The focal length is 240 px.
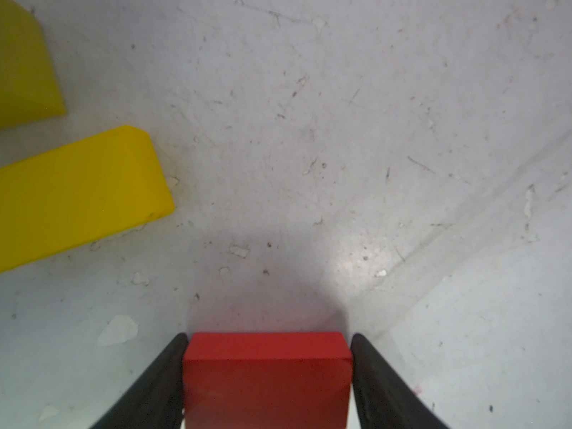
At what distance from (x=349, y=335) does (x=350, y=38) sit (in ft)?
0.347

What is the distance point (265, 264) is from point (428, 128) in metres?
0.077

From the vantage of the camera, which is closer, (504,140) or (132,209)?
(132,209)

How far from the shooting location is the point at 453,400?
11.3 cm

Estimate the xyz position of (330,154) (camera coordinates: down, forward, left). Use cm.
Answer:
(-2.1, 9.0, -1.6)

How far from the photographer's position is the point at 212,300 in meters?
0.095

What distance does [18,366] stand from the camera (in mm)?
91

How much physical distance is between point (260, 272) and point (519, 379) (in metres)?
0.125

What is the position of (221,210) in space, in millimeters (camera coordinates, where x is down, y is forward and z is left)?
(-1, 89, 25)

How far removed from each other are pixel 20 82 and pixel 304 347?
0.117 meters

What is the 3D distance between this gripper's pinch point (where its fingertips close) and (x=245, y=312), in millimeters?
17

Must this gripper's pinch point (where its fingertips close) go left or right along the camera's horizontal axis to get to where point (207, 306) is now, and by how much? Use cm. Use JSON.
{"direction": "left", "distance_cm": 2.5}

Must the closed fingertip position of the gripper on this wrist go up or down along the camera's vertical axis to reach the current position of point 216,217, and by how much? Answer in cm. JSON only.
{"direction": "up", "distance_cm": 4.9}

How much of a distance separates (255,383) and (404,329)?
0.065m

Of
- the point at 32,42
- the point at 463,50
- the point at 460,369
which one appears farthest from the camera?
the point at 460,369

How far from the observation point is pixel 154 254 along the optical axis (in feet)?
0.294

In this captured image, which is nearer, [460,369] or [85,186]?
[85,186]

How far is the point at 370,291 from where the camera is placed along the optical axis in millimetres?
101

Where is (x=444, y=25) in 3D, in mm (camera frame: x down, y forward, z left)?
(-62, 87, -55)

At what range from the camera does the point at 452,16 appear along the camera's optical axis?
0.087 metres

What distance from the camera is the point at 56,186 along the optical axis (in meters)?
0.069

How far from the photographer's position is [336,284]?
0.325ft

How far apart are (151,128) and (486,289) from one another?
144mm

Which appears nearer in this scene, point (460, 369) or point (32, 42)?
point (32, 42)

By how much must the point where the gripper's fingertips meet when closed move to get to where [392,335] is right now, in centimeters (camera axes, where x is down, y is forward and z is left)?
(-0.2, 1.1, -5.1)

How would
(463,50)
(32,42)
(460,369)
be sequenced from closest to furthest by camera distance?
(32,42), (463,50), (460,369)

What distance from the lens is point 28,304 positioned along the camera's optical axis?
8.7cm
